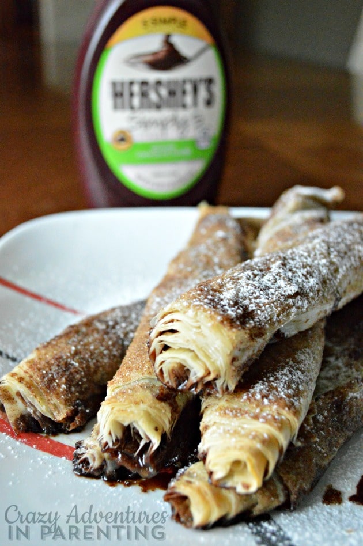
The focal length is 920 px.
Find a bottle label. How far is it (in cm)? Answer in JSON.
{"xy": [159, 101], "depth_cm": 52.3}
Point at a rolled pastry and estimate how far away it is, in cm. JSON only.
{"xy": [272, 372], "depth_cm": 35.8}
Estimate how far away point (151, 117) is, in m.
0.526
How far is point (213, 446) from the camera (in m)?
0.338
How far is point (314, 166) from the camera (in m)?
0.641
